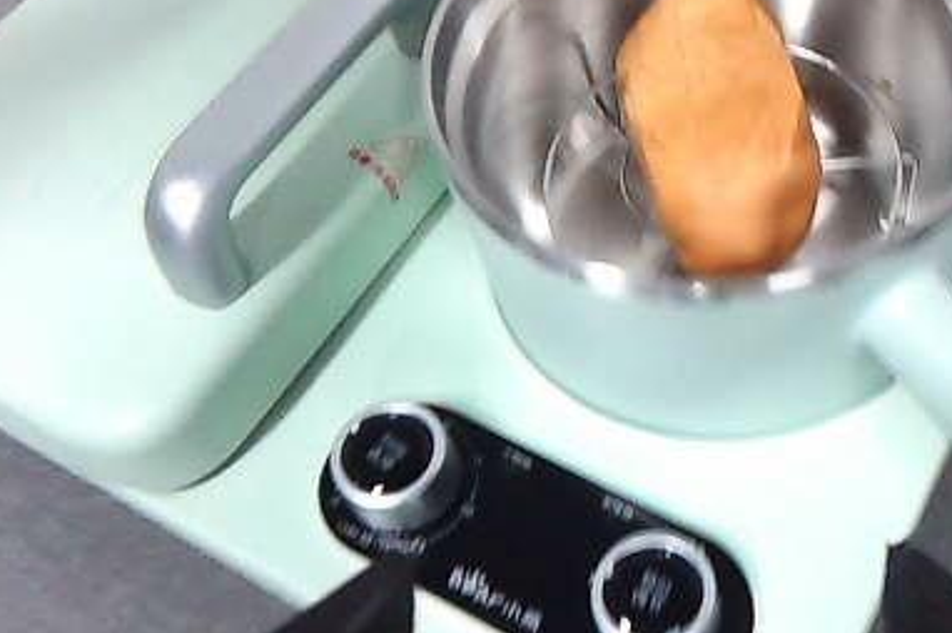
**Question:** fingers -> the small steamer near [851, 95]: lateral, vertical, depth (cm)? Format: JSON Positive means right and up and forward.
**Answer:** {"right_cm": 6.2, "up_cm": 1.1, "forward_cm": 23.9}

